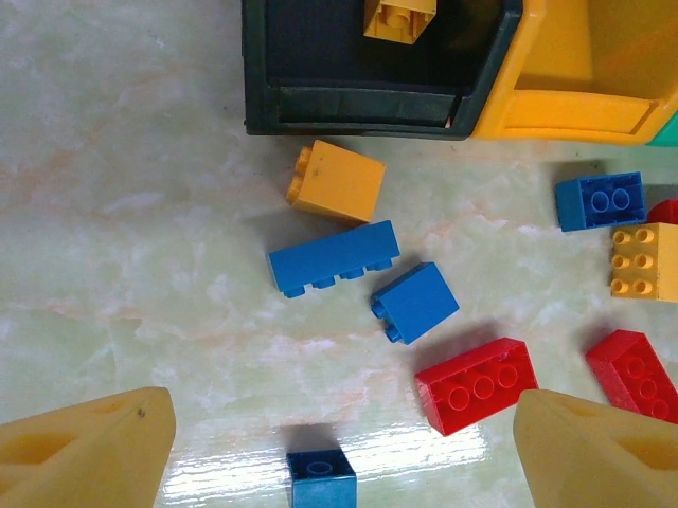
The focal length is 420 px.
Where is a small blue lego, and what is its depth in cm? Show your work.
Pixel: (610, 200)
Opposite edges: (557, 206), (643, 196)
Apparent size = √((643 − 557)² + (206 − 196)²) = 87 px
Real size ≈ 5.2 cm
Depth = focal length × real size / apparent size = 420 × 5.2 / 87 = 25.1 cm
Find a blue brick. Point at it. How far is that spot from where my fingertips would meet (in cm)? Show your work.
Where the fingertips would meet: pixel (343, 383), depth ≈ 9.5 cm
Blue brick: pixel (417, 301), depth ≈ 23.2 cm
Ahead = object depth − fingertip depth = 23.2 − 9.5 = 13.7 cm
Right of the fingertips ≈ 4.3 cm
Down from the fingertips ≈ -0.3 cm
Total distance = √(ahead² + right² + down²) = √(13.7² + 4.3² + (-0.3)²) = 14.4 cm
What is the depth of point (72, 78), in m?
0.211
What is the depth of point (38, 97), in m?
0.207
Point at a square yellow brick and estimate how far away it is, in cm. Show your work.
Pixel: (337, 180)
Opposite edges: (327, 214), (346, 150)
Apparent size = √((346 − 327)² + (214 − 150)²) = 67 px
Real size ≈ 3.3 cm
Depth = focal length × real size / apparent size = 420 × 3.3 / 67 = 20.7 cm
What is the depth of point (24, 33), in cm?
20.7
